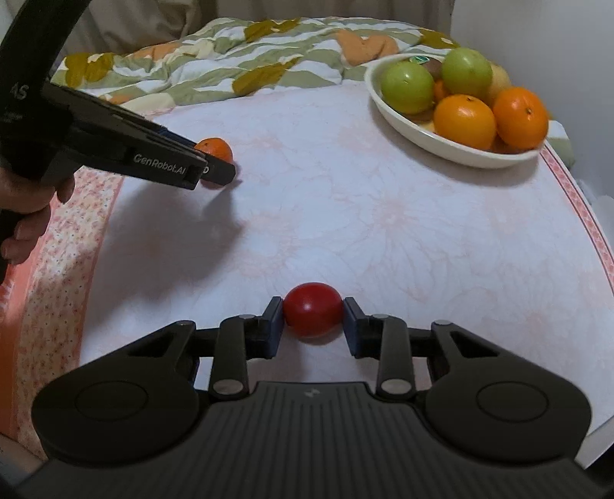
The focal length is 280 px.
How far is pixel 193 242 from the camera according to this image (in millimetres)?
203

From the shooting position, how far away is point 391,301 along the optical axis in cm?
17.2

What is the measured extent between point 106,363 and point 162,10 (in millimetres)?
1452

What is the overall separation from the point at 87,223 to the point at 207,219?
143 mm

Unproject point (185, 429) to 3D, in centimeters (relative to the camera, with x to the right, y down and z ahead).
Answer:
(-2.2, 3.4, 3.9)

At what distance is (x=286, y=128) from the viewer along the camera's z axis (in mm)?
265

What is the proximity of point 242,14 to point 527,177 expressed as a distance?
1384 millimetres

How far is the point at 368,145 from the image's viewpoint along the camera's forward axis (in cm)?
24.6

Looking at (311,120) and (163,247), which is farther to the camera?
(311,120)

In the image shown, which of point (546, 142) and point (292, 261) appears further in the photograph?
point (546, 142)

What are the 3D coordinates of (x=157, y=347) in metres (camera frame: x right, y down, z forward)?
(-0.047, 0.034, 0.075)

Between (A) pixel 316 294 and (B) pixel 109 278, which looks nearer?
(A) pixel 316 294

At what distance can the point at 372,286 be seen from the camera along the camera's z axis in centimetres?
17.8

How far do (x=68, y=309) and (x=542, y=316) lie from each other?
379 millimetres

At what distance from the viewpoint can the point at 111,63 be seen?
694 millimetres

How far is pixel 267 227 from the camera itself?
206 mm

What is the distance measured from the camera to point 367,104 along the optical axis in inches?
11.05

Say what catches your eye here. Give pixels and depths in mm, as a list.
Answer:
- red tomato [312, 309]: 139 mm
- white fruit bowl [453, 148]: 197 mm
